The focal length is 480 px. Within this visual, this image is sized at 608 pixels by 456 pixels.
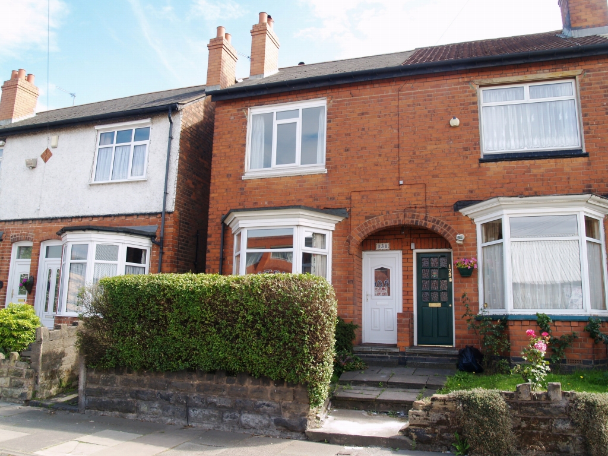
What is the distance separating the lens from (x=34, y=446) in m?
6.05

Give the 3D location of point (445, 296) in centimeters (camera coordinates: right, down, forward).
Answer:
(300, 146, 1027)

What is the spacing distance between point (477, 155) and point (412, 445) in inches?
241

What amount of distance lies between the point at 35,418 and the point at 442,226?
7.85 metres

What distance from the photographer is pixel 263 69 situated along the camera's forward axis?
1351cm

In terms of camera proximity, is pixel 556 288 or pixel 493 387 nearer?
pixel 493 387

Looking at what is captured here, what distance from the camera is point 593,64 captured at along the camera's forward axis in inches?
374

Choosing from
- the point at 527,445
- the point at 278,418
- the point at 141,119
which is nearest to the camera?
the point at 527,445

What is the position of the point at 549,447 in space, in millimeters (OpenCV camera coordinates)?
(2746, 2454, 5398)

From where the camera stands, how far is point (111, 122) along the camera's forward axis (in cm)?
1328

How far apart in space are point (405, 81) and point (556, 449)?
7.70 meters

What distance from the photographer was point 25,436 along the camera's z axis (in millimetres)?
6465

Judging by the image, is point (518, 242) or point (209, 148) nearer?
point (518, 242)

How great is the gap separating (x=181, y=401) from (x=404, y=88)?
766 centimetres

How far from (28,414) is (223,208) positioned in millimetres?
5631

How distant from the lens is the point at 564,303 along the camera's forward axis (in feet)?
27.5

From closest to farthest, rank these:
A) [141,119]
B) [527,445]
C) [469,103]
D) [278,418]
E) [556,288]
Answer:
[527,445] < [278,418] < [556,288] < [469,103] < [141,119]

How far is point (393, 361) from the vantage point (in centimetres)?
923

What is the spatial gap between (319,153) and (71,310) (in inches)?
276

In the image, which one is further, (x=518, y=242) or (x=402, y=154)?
(x=402, y=154)

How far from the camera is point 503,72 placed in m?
9.95

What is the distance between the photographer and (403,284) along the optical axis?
10.3 m

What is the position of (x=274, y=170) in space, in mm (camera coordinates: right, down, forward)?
(-694, -1326, 11172)
